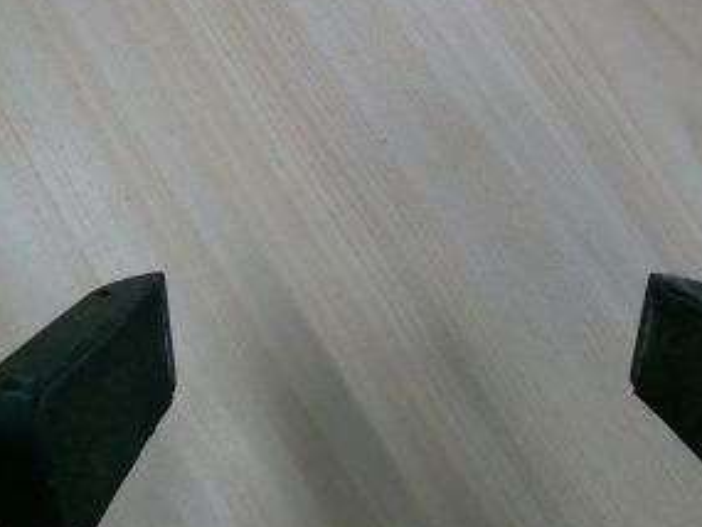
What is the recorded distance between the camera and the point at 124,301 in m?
0.081

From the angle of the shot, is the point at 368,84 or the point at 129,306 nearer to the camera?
the point at 129,306

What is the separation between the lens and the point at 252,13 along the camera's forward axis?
0.498 ft

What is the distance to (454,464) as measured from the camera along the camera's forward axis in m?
0.135

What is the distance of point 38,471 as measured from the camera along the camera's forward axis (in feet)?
0.198

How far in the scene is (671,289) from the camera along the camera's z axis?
86mm

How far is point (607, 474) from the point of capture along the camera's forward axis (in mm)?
136

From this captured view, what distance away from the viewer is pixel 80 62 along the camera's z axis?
0.148m

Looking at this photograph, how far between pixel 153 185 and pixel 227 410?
62 mm

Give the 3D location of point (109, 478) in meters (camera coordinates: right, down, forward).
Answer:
(-0.033, 0.030, 0.074)

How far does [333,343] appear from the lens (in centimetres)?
13.9

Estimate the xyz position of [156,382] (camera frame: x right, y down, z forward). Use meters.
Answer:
(-0.032, 0.020, 0.089)

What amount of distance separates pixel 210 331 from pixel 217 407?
0.063 feet

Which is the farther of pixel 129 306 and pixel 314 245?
pixel 314 245

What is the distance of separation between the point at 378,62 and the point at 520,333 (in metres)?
0.084

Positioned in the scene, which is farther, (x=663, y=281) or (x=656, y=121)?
(x=656, y=121)

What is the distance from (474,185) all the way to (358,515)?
0.298 ft

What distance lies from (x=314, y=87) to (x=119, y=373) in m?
0.100

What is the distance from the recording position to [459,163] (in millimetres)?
147

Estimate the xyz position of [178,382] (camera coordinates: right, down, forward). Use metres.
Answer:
(-0.044, 0.030, 0.136)

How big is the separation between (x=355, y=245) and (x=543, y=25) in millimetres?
85
